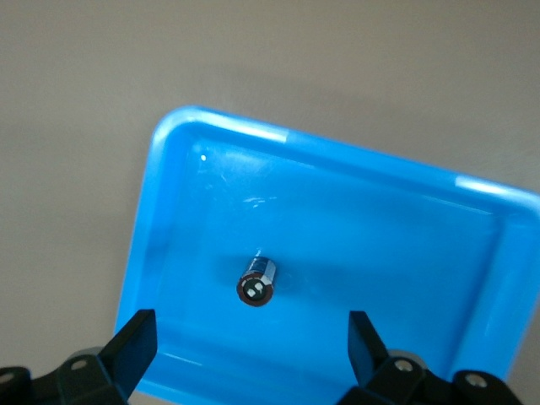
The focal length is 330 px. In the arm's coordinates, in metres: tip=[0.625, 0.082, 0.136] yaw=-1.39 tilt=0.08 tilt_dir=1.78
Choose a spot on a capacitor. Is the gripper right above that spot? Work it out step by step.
Capacitor: pixel (256, 283)
Going straight down, the gripper lands at: (273, 262)
Error right in the picture ≈ -0.012 m
Error up in the picture ≈ -0.008 m
Picture right, in the arm's axes = (cos(yaw), sin(yaw)) = (cos(-1.39), sin(-1.39)) = (0.180, -0.984)
Picture up, in the arm's axes = (-sin(yaw), cos(yaw)) = (0.984, 0.180)
Move = error right * picture right + error up * picture up = -0.012 * (0.180, -0.984) + (-0.008) * (0.984, 0.180) = (-0.010, 0.010) m
Goal = tip + move = (0.625, 0.082) + (-0.010, 0.010) = (0.615, 0.092) m
Length of the move = sqrt((-0.010)^2 + 0.010^2) = 0.014 m
Lined up (within 0.02 m)? 0.014 < 0.02, so yes
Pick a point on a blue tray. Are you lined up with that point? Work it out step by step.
Blue tray: pixel (430, 249)
Going straight down, the gripper lands at: (273, 262)
Error right in the picture ≈ 0.140 m
Error up in the picture ≈ 0.009 m
Picture right, in the arm's axes = (cos(yaw), sin(yaw)) = (cos(-1.39), sin(-1.39)) = (0.180, -0.984)
Picture up, in the arm's axes = (-sin(yaw), cos(yaw)) = (0.984, 0.180)
Move = error right * picture right + error up * picture up = 0.140 * (0.180, -0.984) + 0.009 * (0.984, 0.180) = (0.034, -0.136) m
Goal = tip + move = (0.625, 0.082) + (0.034, -0.136) = (0.659, -0.054) m
Length of the move = sqrt(0.034^2 + (-0.136)^2) = 0.140 m
Lined up (within 0.02 m)? 0.140 >= 0.02, so no
